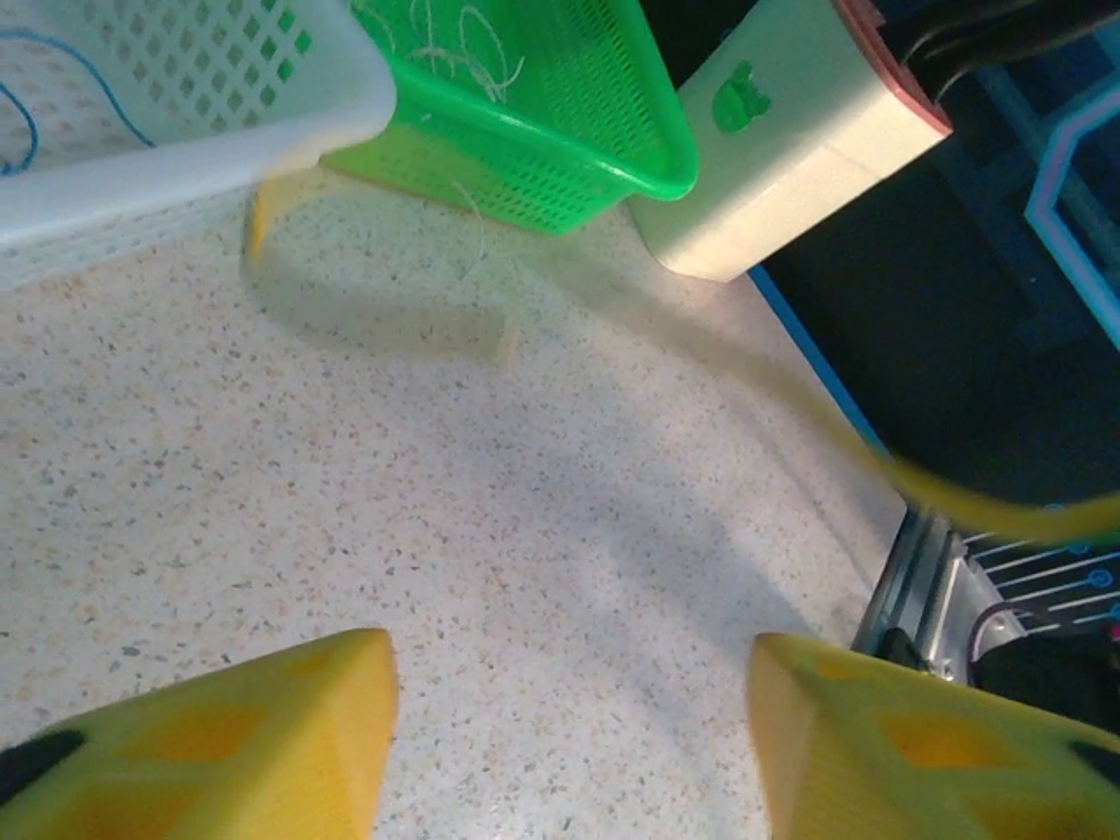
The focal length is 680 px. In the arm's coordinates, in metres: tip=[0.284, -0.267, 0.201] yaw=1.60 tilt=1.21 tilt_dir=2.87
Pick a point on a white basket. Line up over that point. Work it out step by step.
White basket: at (231, 86)
Going straight down, the gripper lands at: (202, 800)
Error right in the picture ≈ -0.081 m (measured in the arm's xy plane; from this camera angle, the point appears right of the landing spot)
Error up in the picture ≈ 0.246 m
Picture right, in the arm's axes = (cos(yaw), sin(yaw)) = (cos(1.60), sin(1.60)) = (-0.029, 1.000)
Picture up, in the arm's axes = (-sin(yaw), cos(yaw)) = (-1.000, -0.029)
Move = error right * picture right + error up * picture up = -0.081 * (-0.029, 1.000) + 0.246 * (-1.000, -0.029) = (-0.244, -0.088) m
Target = tip + move = (0.284, -0.267) + (-0.244, -0.088) = (0.040, -0.355) m
Length of the move = sqrt((-0.244)^2 + (-0.088)^2) = 0.259 m
Already lined up (within 0.02 m)? 0.259 >= 0.02, so no
